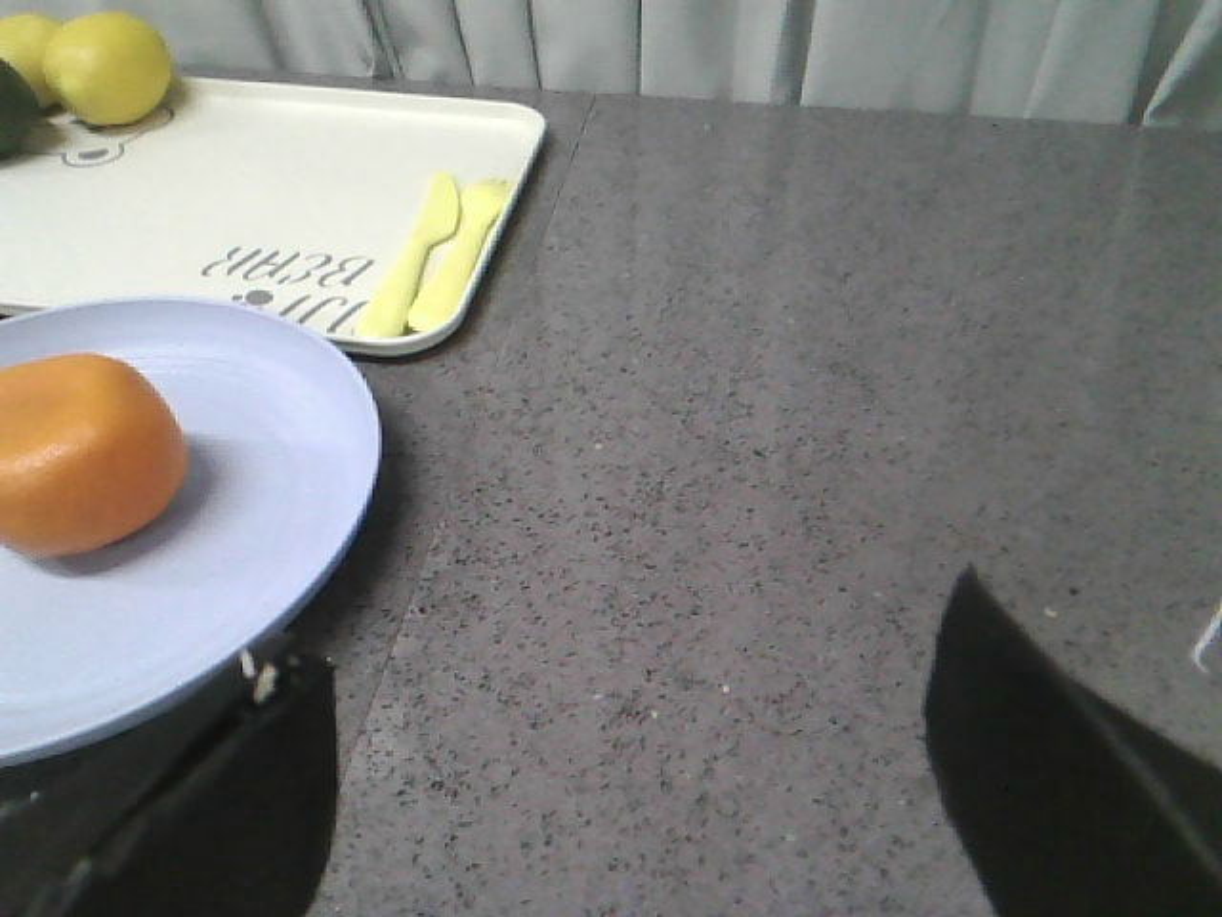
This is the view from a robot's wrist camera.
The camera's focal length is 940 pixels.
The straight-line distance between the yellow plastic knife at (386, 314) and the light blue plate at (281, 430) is 86 mm.
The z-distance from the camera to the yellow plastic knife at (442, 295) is 465 mm.
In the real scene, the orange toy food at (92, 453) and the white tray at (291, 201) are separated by 268 mm, point to point.
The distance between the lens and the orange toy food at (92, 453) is 317 mm.
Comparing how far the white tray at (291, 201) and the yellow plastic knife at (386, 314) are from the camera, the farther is the white tray.
